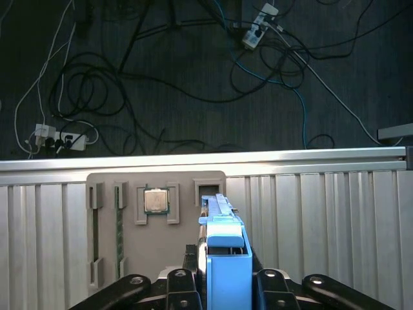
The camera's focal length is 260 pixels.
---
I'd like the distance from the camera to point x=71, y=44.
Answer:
118.7cm
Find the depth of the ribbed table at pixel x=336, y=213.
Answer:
39.3cm
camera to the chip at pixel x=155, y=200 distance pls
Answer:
36.4cm
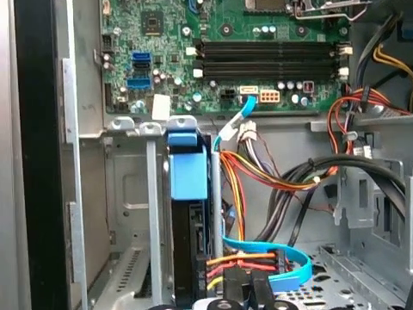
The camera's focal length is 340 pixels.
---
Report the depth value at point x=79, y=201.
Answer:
19.0cm
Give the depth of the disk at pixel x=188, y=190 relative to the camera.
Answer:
20.1cm
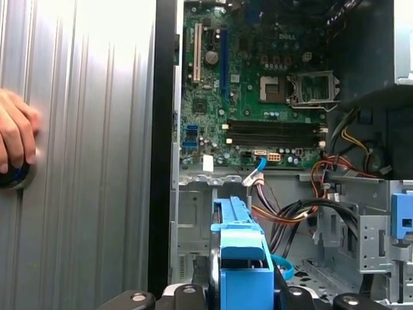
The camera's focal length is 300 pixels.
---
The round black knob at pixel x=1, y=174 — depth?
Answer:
39.4cm
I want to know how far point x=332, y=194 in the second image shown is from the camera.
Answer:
36.6cm
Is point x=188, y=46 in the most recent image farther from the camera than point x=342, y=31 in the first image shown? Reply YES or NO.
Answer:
NO
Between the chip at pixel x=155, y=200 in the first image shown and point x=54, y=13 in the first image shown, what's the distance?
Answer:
127.9cm
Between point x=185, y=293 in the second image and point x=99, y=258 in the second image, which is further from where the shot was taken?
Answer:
Point x=99, y=258 in the second image
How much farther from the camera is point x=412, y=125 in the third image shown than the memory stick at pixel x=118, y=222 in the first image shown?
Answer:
6.4cm
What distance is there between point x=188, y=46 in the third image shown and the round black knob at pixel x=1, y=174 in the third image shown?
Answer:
31.1cm
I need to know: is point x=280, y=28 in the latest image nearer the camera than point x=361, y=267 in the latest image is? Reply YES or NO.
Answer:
NO
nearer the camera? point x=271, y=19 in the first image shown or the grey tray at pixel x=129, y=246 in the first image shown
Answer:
The grey tray at pixel x=129, y=246 in the first image shown
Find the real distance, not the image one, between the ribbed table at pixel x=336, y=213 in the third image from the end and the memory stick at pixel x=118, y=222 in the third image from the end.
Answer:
32.7cm
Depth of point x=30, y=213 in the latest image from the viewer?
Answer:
43.9cm
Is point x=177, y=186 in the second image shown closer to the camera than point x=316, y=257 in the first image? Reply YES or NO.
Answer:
YES
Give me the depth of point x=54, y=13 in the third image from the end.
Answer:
118.9cm
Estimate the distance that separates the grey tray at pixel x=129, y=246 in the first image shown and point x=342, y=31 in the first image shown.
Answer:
135.4cm
